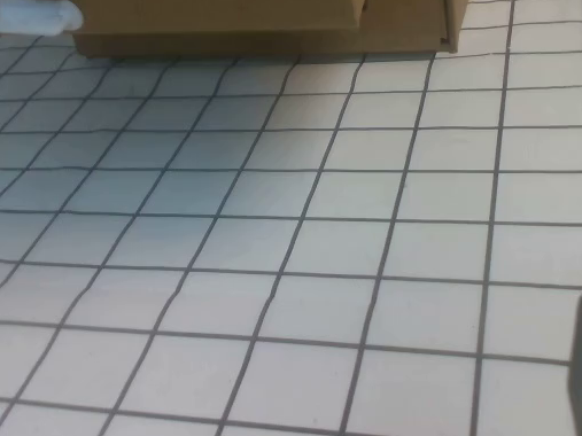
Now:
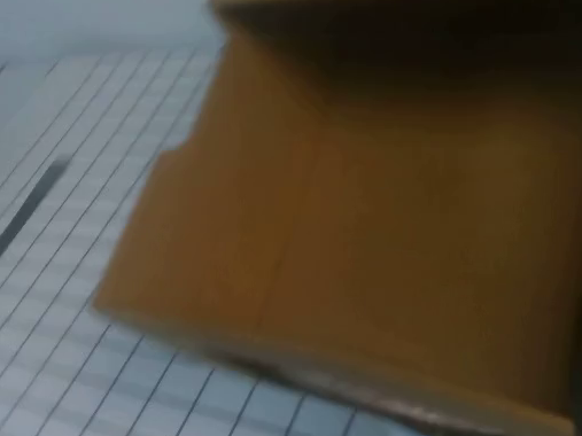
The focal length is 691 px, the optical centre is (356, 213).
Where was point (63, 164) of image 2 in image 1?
out of view
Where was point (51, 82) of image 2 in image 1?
out of view
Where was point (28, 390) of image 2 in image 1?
out of view
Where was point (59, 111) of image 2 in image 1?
out of view
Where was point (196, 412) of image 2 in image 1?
out of view
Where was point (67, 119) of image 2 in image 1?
out of view
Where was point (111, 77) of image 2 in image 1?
out of view
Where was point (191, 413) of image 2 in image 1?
out of view
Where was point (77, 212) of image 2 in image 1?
out of view
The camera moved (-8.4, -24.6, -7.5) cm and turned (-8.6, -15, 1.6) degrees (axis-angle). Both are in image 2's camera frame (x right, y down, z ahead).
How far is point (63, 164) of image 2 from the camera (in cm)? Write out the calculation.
In image 1: out of view, so can't triangulate
Estimated depth ≈ 94.0 cm
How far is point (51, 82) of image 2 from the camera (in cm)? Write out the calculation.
In image 1: out of view, so can't triangulate
Estimated depth ≈ 113.0 cm
